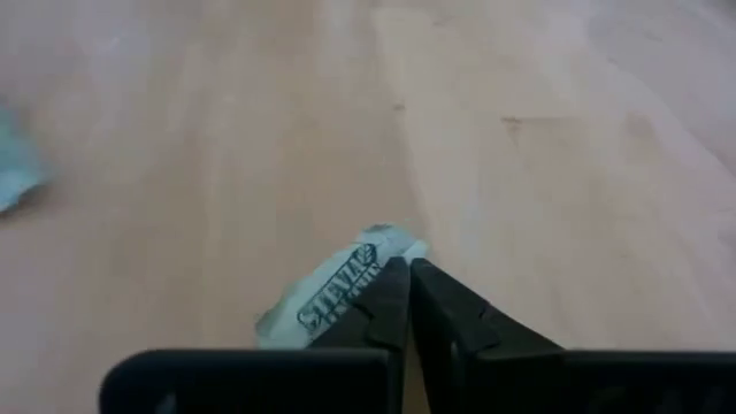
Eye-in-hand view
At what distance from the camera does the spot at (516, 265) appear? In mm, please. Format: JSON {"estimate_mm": 119}
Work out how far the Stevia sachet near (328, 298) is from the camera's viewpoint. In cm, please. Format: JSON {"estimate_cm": 9.8}
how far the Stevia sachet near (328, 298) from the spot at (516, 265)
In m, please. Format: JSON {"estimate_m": 0.062}
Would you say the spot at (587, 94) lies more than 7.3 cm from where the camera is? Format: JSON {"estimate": true}
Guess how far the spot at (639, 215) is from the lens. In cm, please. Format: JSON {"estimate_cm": 13.8}
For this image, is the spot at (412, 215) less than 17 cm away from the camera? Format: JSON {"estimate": true}
